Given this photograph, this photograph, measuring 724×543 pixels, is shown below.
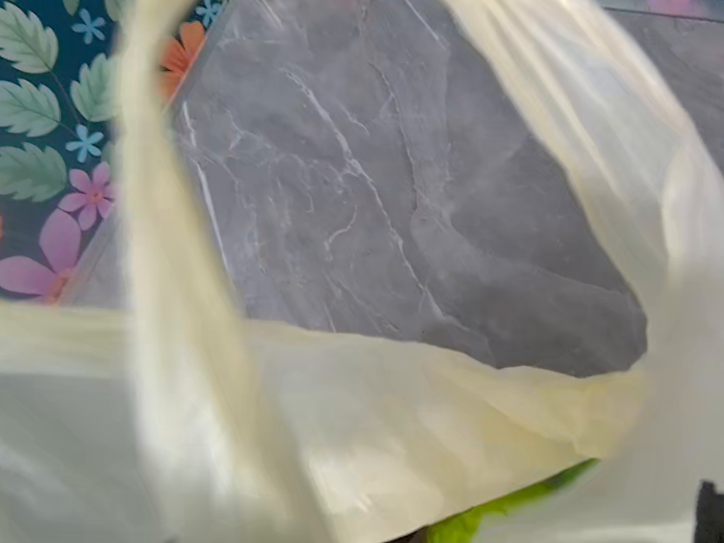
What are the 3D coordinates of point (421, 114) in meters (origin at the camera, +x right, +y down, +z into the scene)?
(0.054, -0.127, 0.438)

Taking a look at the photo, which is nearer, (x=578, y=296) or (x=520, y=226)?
(x=578, y=296)

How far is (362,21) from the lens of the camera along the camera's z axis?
0.496 meters

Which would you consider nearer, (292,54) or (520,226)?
(520,226)

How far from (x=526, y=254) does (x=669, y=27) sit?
0.708ft

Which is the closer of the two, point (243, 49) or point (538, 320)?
point (538, 320)

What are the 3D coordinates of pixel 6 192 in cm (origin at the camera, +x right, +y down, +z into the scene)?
(-30.3, -6.9, 52.7)

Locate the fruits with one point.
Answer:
(482, 520)

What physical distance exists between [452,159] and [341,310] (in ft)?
0.467

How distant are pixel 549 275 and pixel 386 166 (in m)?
0.162

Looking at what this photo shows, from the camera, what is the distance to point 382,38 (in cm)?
48.0

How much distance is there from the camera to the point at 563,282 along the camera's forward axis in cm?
35.3

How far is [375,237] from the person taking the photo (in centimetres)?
42.1

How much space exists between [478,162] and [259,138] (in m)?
0.208

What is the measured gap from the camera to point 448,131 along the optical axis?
16.68 inches

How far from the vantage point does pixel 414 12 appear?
0.476 m

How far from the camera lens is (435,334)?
0.379 metres

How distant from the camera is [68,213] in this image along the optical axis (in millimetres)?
574
